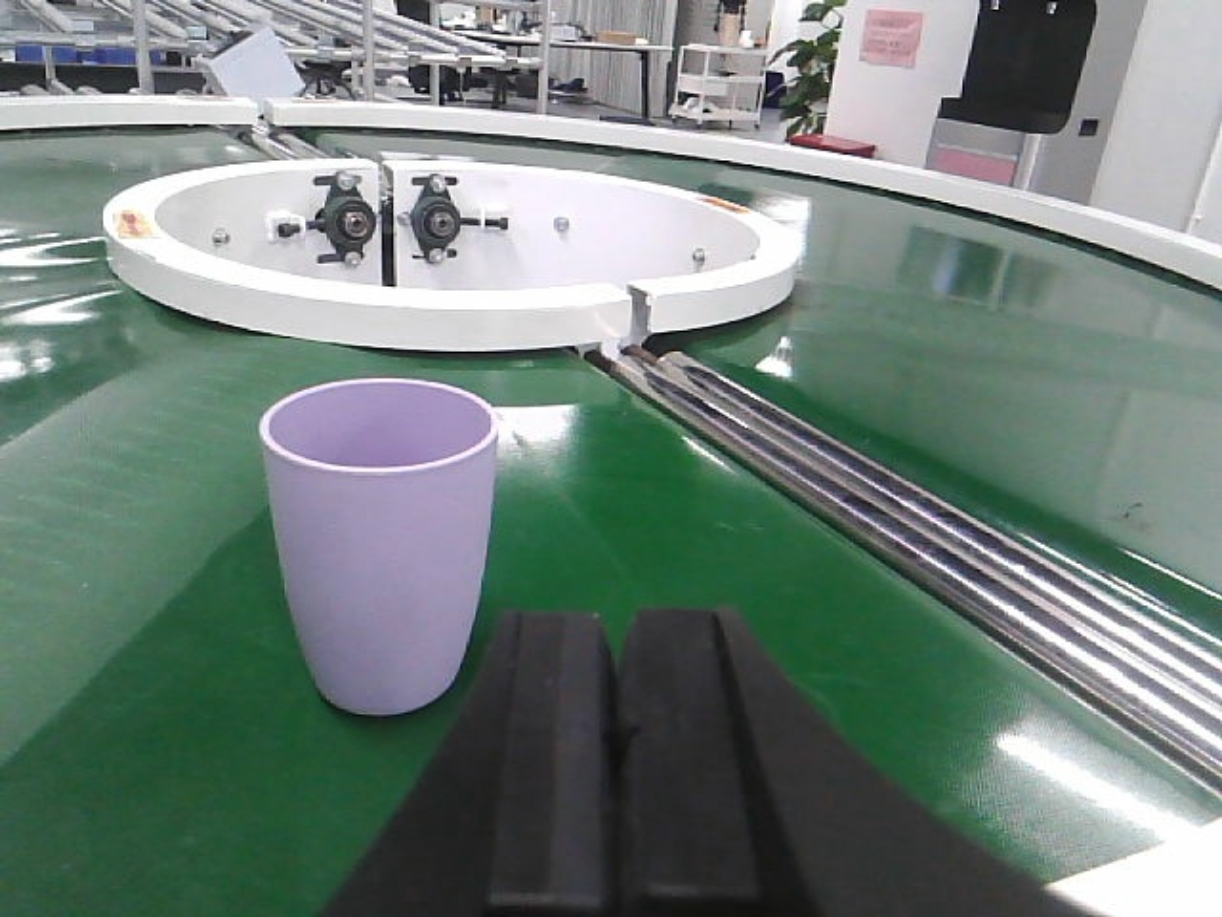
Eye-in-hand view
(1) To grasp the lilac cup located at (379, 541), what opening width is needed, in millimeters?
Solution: 68 millimeters
